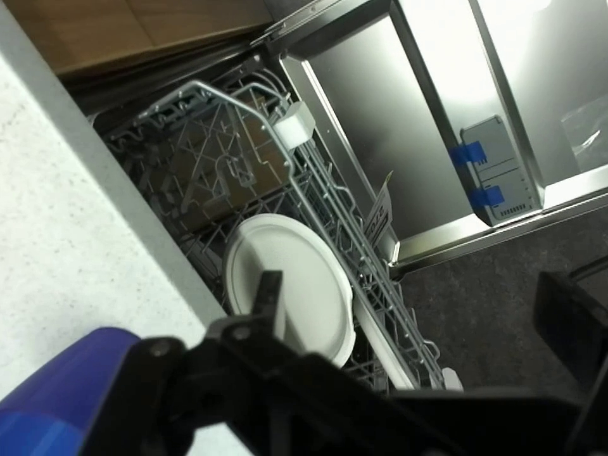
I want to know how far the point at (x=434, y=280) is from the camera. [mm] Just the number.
1228

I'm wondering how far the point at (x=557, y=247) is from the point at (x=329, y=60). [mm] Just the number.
740

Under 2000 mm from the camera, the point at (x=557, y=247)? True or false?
true

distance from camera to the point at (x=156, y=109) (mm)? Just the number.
369

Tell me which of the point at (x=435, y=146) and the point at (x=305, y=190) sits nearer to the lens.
point at (x=305, y=190)

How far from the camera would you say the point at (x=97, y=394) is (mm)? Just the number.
250

